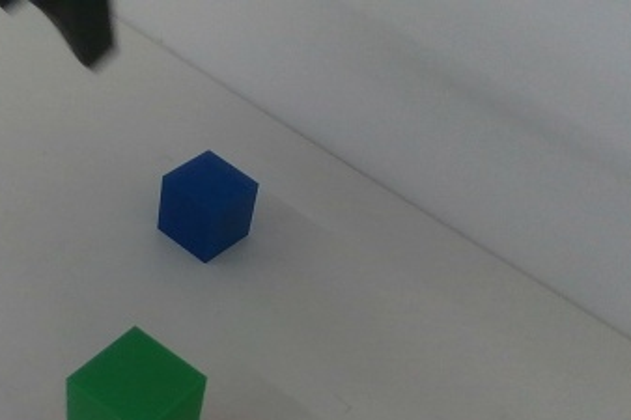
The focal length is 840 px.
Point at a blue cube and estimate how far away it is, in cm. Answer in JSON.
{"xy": [208, 193], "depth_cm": 59.7}
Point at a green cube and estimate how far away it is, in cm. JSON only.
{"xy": [133, 391], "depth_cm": 41.7}
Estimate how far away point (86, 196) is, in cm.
64.3
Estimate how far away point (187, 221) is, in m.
0.610
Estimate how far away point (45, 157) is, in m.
0.664
